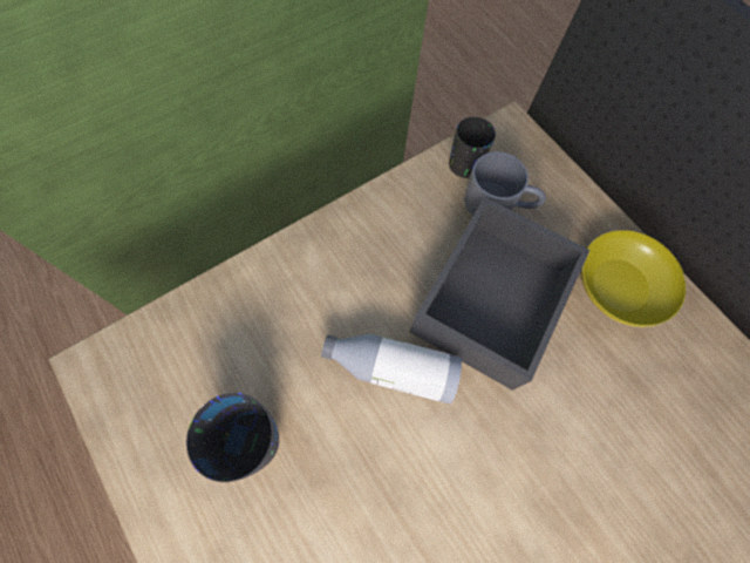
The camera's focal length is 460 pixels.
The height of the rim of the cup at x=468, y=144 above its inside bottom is 69 mm.
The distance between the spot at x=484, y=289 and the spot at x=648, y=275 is 239 mm.
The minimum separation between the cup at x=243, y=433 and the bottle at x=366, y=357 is 90 mm.
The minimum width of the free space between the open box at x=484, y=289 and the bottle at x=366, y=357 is 5 mm.
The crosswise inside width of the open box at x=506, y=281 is 135 mm.
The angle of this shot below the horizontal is 68°.
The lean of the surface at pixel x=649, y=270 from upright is 61°.
